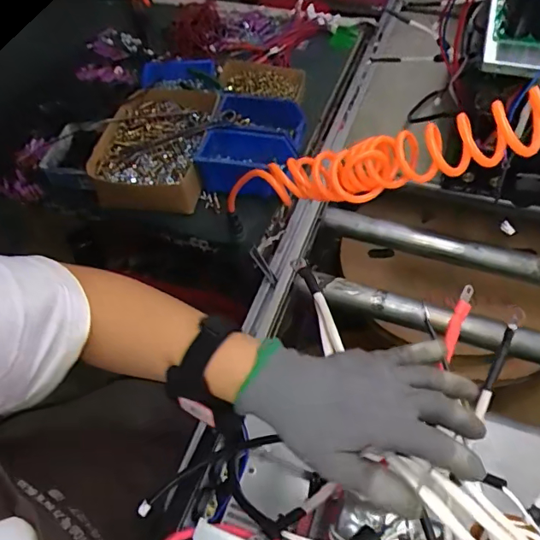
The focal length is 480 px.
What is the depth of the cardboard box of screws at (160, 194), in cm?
86.8
